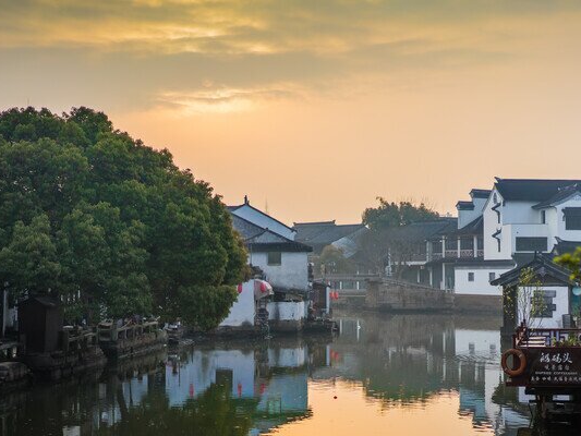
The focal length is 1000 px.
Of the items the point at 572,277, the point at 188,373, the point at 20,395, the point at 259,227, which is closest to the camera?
the point at 572,277

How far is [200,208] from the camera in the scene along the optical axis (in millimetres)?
46063

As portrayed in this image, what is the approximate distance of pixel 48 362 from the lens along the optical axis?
36.1 m

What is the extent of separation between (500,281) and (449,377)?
15.4 meters

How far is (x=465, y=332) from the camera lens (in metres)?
63.2

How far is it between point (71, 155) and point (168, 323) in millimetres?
15162

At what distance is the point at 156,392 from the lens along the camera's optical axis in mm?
34415

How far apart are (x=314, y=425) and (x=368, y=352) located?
2243 centimetres

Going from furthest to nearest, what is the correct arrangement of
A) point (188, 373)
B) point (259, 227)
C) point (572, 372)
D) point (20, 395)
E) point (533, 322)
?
point (259, 227)
point (533, 322)
point (188, 373)
point (20, 395)
point (572, 372)

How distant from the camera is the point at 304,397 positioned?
33975mm

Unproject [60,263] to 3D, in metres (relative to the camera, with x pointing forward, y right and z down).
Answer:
(37.00, -8.41, 1.66)

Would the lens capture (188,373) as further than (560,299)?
No

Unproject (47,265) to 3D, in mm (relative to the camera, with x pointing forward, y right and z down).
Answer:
(35786, -8592, 1678)

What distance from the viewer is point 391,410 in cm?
3069

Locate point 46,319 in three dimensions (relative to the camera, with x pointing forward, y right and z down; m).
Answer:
(36.20, -8.73, 3.65)

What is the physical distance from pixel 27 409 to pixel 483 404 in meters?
14.0

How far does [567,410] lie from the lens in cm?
2510

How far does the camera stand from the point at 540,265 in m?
52.3

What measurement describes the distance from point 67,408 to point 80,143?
46.1 ft

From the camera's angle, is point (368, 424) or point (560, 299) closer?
point (368, 424)

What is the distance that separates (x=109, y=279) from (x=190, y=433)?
12895 mm

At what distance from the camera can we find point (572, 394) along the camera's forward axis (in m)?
24.8

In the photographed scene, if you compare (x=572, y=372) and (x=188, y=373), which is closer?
(x=572, y=372)
